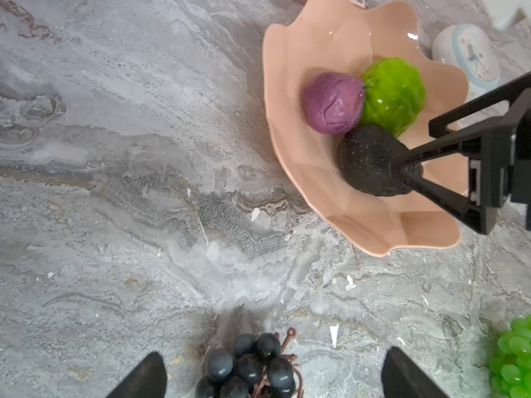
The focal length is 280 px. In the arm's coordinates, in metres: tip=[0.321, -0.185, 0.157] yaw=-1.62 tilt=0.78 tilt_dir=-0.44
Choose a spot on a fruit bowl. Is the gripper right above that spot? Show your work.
Fruit bowl: pixel (340, 37)
Where the gripper would land: (207, 318)
Offset right in the image ≈ 0.116 m
Offset up in the image ≈ 0.258 m
Image right, in the arm's axes = (cos(yaw), sin(yaw)) = (cos(-1.62), sin(-1.62)) = (-0.049, -0.999)
Image up, in the arm's axes = (-sin(yaw), cos(yaw)) = (0.999, -0.049)
Move = offset right · image right + offset up · image up = 0.116 · (-0.049, -0.999) + 0.258 · (0.999, -0.049) = (0.252, -0.129) m
Target = tip + move = (0.321, -0.185) + (0.252, -0.129) = (0.573, -0.314) m
Distance to move = √(0.252² + (-0.129)²) = 0.283 m
Lined up (within 0.02 m)? 0.283 ≥ 0.02, so no
